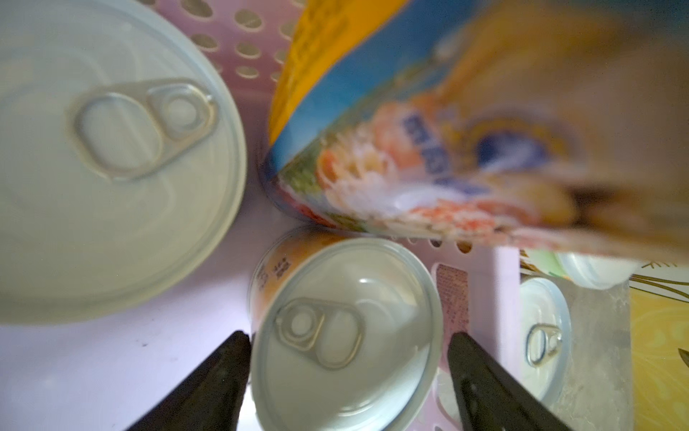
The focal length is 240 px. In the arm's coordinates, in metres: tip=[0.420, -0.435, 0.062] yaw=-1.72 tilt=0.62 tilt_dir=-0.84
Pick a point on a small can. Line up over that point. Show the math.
Small can: at (346, 329)
Where the gripper would land: (346, 345)
Offset right in the picture ≈ -0.003 m
Offset up in the picture ≈ 0.010 m
Picture right, in the arm's axes = (cos(yaw), sin(yaw)) = (cos(-1.72), sin(-1.72)) = (-0.149, -0.989)
Picture up, in the arm's axes = (-sin(yaw), cos(yaw)) = (0.989, -0.149)
Move = offset right · picture right + offset up · picture up = -0.003 · (-0.149, -0.989) + 0.010 · (0.989, -0.149) = (0.010, 0.001) m
Goal = tip + move = (0.420, -0.435) + (0.010, 0.001) = (0.430, -0.434) m
Length of the move = √(0.010² + 0.001²) = 0.010 m
Lined up before the move (within 0.02 m)? 0.010 < 0.02, so yes
